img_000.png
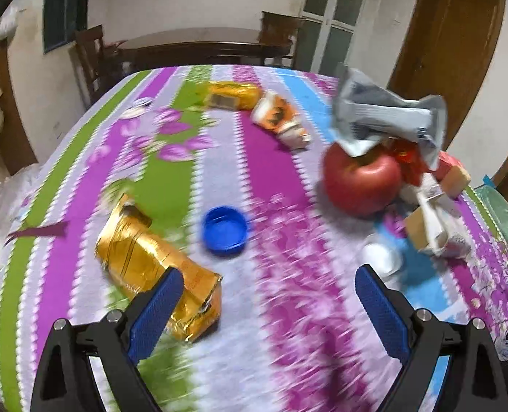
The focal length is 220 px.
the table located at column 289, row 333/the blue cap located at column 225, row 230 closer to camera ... the table
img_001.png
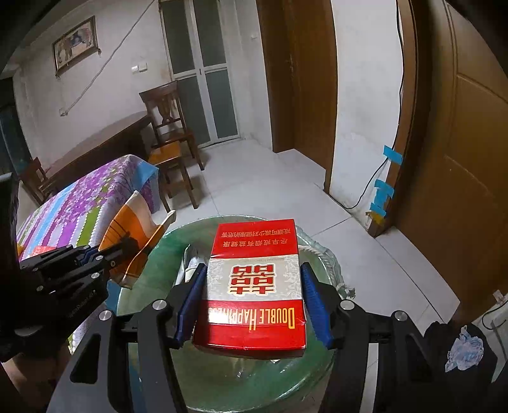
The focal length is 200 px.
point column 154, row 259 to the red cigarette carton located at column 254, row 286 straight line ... 0.186m
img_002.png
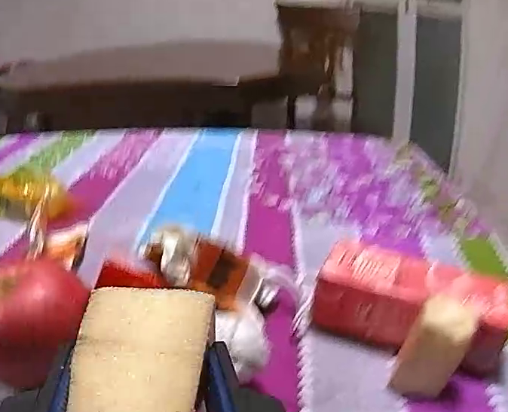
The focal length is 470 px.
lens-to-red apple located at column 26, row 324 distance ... 0.184m
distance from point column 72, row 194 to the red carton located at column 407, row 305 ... 0.366m
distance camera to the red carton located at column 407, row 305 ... 0.253m
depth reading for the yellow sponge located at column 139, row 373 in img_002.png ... 0.085m
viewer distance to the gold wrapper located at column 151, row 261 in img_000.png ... 0.118m
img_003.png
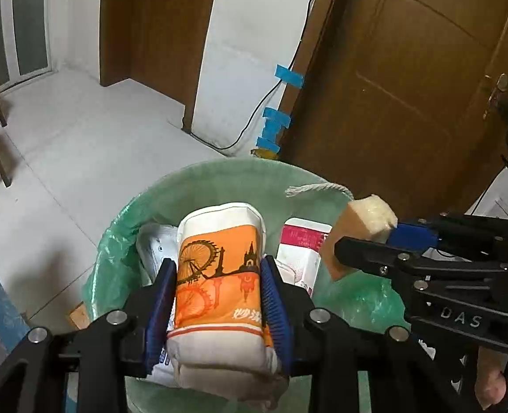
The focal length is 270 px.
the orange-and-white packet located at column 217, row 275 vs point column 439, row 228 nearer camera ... the orange-and-white packet located at column 217, row 275
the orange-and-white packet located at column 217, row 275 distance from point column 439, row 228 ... 0.154m
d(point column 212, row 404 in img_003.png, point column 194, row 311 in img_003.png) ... 0.078m
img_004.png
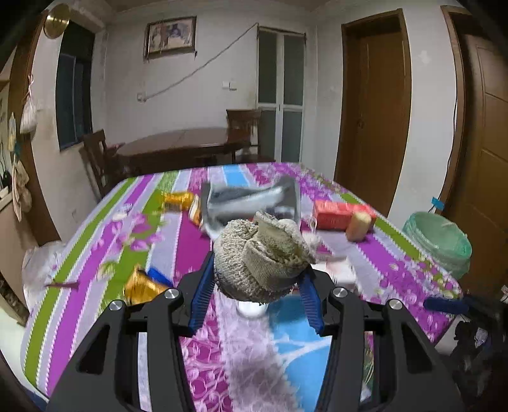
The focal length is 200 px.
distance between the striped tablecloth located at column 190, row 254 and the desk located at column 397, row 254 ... 0.360m
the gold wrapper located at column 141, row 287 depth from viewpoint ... 0.185m
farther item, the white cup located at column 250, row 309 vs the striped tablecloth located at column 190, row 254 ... the striped tablecloth
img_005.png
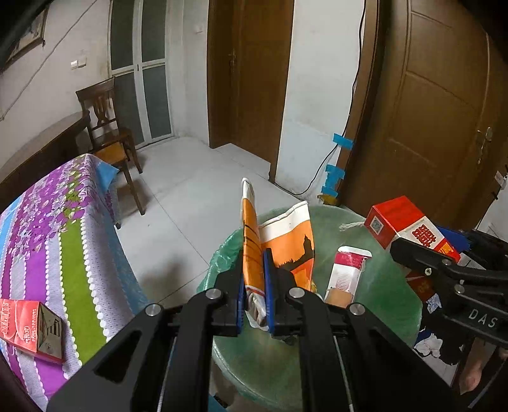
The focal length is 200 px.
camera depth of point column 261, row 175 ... 1.555m
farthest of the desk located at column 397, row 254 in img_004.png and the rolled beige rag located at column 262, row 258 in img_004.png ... the desk
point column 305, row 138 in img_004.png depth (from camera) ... 2.412m
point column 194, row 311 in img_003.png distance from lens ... 0.093m
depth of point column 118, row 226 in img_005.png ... 1.051m
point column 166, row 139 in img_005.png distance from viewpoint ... 2.056m
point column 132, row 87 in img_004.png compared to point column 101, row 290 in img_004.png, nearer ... point column 101, row 290 in img_004.png
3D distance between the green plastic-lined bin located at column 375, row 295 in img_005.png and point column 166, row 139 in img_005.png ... 2.421m
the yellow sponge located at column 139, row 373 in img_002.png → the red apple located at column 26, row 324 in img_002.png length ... 0.128m
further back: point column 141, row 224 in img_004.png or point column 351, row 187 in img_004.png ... point column 351, row 187 in img_004.png
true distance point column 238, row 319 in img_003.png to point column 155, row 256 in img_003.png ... 0.112m
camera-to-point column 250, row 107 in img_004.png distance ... 2.051m
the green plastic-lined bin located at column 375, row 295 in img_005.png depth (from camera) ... 0.208m
